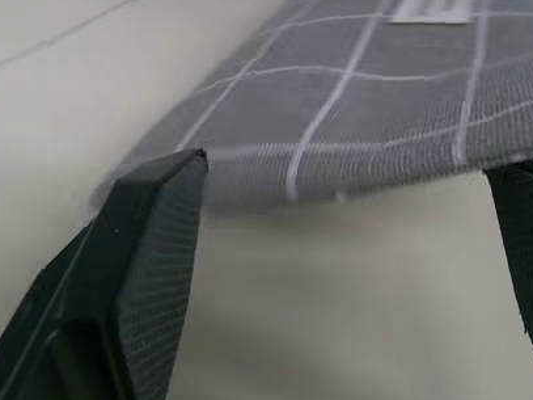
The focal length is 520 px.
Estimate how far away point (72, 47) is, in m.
0.248
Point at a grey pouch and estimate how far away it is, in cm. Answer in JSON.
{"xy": [405, 75], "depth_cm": 14.9}
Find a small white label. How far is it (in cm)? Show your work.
Position in the image: (431, 3)
Endpoints: (401, 1), (472, 3)
Span in pixels = √((472 − 401)² + (3 − 1)²) = 71 px
Physical span ≈ 2.8 cm
Depth = focal length × physical span / span in pixels = 520 × 2.8 / 71 = 20.5 cm
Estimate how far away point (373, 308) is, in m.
0.127
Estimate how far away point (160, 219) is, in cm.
7.4
